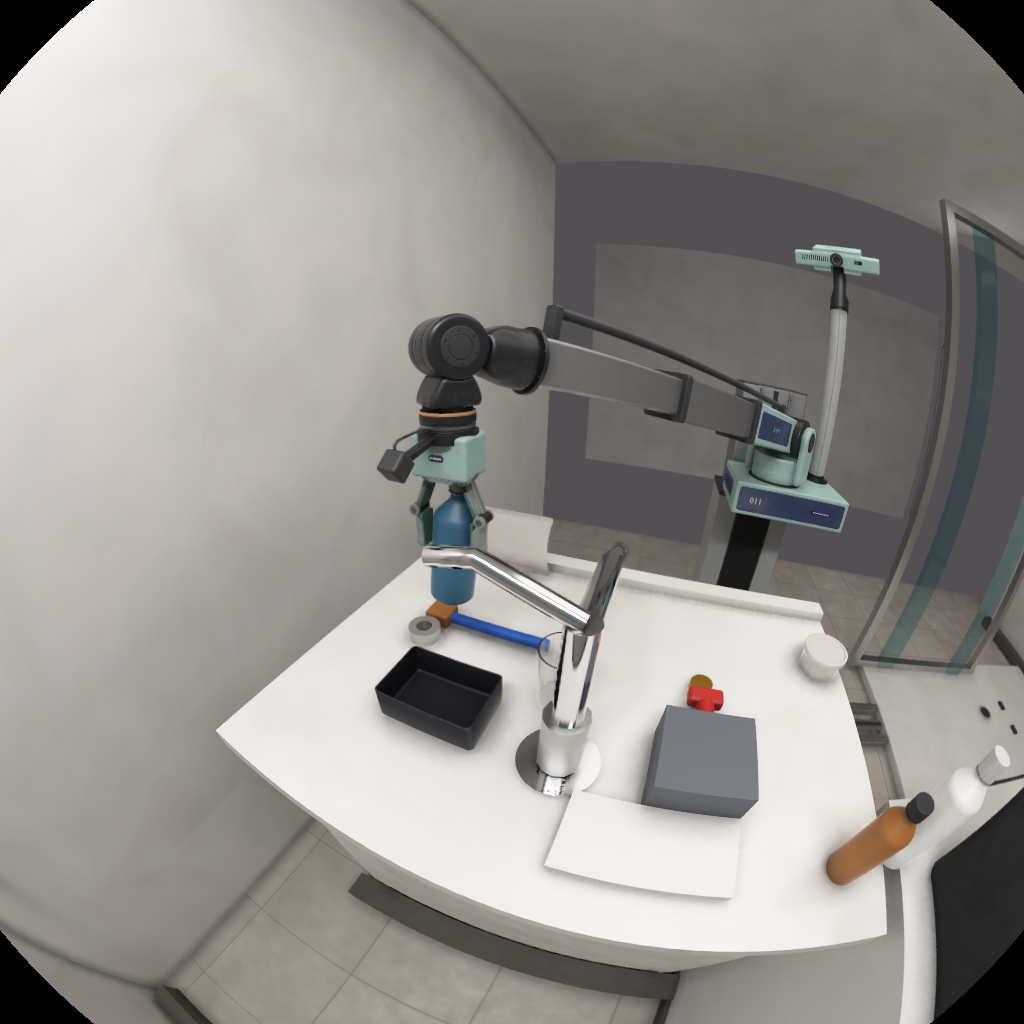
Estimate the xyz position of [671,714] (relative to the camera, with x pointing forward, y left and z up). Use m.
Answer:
(0.407, -0.190, -0.241)

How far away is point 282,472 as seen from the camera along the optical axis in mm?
769

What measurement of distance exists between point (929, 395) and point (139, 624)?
20.618 feet

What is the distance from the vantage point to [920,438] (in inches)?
115.90

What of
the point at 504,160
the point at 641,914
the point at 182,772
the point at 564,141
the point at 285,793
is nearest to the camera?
the point at 641,914

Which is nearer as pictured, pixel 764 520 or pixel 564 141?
pixel 764 520

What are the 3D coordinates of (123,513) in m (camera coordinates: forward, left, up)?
(0.433, 0.638, -0.002)

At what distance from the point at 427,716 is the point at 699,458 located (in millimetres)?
4555

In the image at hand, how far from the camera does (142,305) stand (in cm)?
38.1

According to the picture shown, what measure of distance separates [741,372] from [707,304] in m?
0.84

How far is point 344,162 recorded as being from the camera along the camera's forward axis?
0.64 m

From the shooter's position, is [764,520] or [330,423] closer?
[330,423]

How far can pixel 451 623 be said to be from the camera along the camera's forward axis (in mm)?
653

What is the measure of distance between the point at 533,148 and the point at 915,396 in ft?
15.96

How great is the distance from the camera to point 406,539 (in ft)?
4.21

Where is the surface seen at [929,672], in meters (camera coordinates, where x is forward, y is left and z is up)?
(1.201, -2.329, -0.896)

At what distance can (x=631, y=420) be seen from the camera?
4425 millimetres

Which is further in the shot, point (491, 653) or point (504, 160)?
point (504, 160)

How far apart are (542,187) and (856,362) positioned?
3.94 m

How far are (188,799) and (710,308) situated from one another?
511.3cm

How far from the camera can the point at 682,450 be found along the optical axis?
4.32 m

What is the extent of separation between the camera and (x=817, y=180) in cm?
122.2

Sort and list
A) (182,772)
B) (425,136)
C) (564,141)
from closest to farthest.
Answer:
(182,772) < (425,136) < (564,141)
